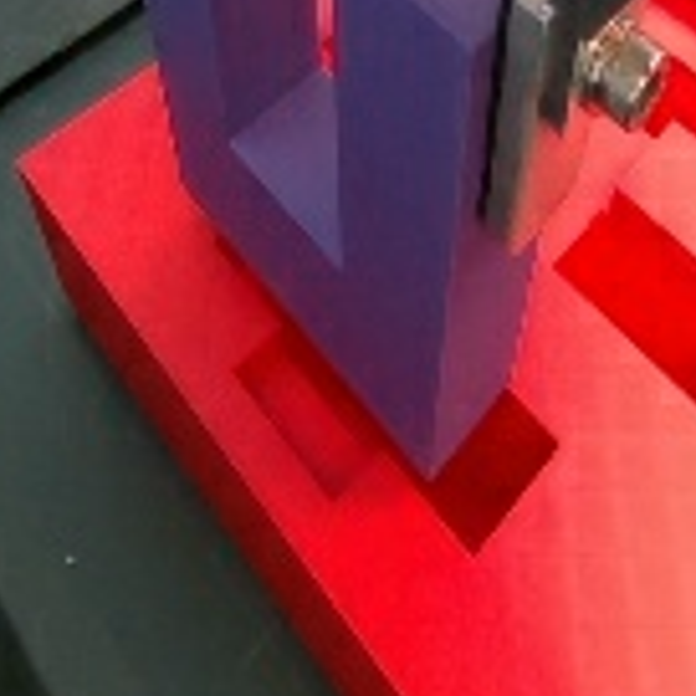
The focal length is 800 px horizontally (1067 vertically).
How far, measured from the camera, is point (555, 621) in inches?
7.33

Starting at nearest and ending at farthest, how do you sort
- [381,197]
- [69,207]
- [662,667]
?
[381,197] → [662,667] → [69,207]

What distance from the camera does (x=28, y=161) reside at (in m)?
0.255

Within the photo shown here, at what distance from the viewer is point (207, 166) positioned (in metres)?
0.211

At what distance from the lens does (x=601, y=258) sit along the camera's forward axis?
268mm

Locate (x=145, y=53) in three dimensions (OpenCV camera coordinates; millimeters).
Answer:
(-90, -99, 360)

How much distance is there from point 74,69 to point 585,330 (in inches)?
9.74

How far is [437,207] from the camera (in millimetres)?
134

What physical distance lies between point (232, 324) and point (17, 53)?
7.21 inches

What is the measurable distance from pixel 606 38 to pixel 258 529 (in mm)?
143

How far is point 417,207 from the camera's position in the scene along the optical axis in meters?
0.139

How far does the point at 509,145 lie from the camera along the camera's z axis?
0.398ft

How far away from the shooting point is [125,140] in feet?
0.847

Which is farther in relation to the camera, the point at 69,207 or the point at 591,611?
the point at 69,207

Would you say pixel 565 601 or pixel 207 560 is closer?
pixel 565 601

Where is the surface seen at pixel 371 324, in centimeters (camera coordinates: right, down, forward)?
(0.5, -0.4, 17.4)

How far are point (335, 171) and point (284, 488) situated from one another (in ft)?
0.199

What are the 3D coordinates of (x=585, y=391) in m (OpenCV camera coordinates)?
(0.064, 0.009, 0.213)

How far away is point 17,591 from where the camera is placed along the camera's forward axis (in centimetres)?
25.1

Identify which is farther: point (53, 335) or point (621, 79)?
point (53, 335)

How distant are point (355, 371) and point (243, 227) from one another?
1.74 inches

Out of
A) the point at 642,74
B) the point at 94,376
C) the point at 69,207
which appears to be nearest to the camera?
the point at 642,74

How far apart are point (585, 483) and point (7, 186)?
0.244m
